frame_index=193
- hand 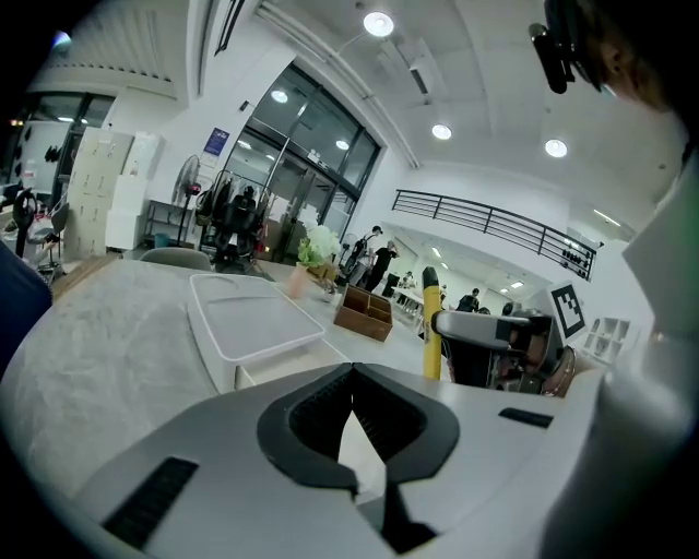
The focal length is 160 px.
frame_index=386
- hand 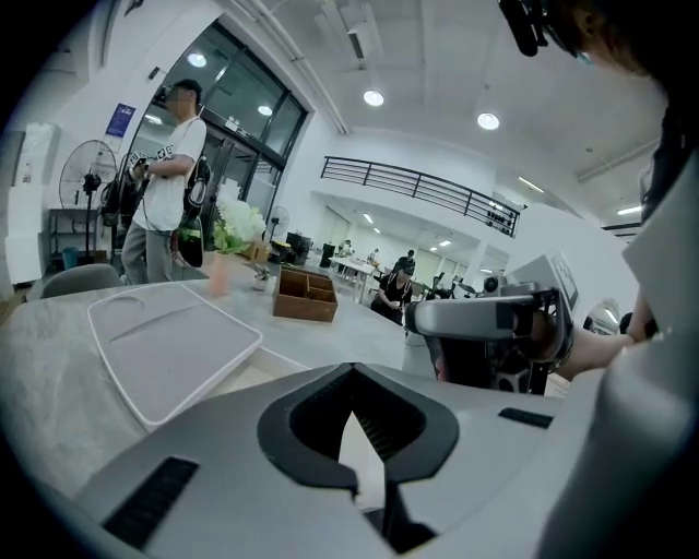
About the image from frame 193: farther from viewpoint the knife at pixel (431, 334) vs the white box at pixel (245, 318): the white box
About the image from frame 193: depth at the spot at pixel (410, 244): 19.3 ft
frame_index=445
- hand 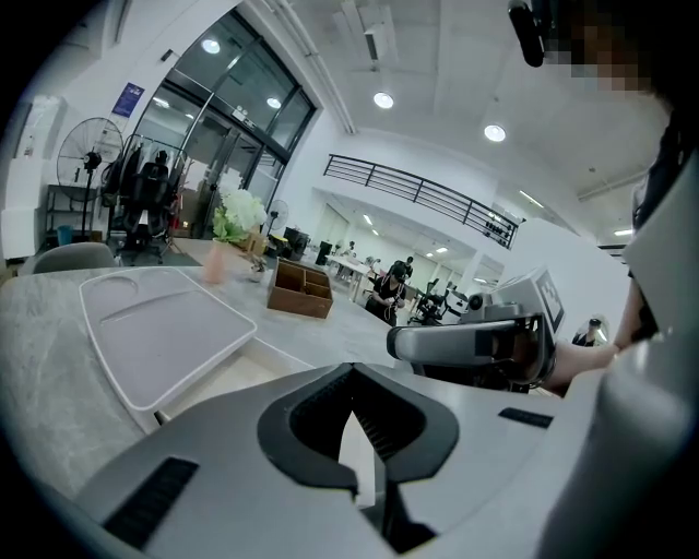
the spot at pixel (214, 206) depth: 8.9 ft
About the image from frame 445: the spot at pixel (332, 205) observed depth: 18.8 ft
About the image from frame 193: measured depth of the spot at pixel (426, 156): 14.4 ft
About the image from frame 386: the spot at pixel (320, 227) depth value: 20.0 ft
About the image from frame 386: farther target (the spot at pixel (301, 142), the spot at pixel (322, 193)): the spot at pixel (322, 193)
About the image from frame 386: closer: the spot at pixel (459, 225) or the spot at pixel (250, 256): the spot at pixel (250, 256)
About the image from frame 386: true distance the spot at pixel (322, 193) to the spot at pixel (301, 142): 5.5 ft
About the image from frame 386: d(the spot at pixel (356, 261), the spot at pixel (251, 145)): 11.4 ft
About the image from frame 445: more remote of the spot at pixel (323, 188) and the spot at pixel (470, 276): the spot at pixel (323, 188)
